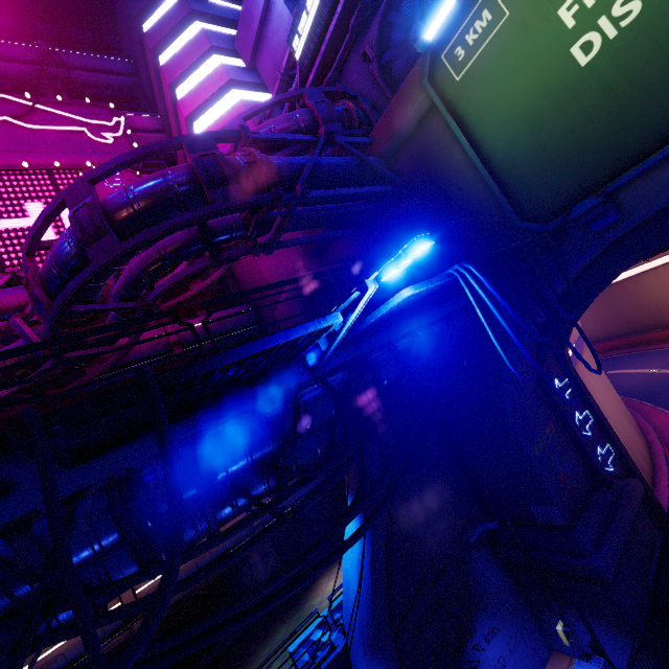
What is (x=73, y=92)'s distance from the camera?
20469mm

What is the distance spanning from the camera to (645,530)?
11.4m

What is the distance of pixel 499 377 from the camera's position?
424 inches

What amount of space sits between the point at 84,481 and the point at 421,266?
10649 mm

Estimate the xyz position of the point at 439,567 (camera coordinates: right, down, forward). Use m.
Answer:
(3.48, 7.71, 11.09)

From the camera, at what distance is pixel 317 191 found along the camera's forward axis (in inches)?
353

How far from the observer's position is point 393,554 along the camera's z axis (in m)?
10.5

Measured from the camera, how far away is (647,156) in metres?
6.32

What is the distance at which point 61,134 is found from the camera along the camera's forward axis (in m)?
16.9

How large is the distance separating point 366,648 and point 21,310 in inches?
635

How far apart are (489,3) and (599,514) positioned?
14600 mm

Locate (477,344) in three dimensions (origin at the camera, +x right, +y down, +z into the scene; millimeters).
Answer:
(4689, 326, 10992)

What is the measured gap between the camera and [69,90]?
20281 mm

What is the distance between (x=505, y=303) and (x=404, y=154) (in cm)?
785

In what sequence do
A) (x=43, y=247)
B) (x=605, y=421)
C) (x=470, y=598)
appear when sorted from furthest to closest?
(x=605, y=421) > (x=470, y=598) > (x=43, y=247)

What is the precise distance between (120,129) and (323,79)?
11759 millimetres

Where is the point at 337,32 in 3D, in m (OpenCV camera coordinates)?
(0.11, -12.36, 13.71)

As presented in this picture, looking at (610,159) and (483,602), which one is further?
(483,602)

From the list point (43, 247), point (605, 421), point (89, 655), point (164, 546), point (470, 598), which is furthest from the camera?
point (605, 421)

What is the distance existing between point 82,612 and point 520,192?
32.7ft

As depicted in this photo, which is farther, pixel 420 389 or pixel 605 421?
pixel 605 421

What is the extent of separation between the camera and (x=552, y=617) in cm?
1152

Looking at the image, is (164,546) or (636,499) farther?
(636,499)
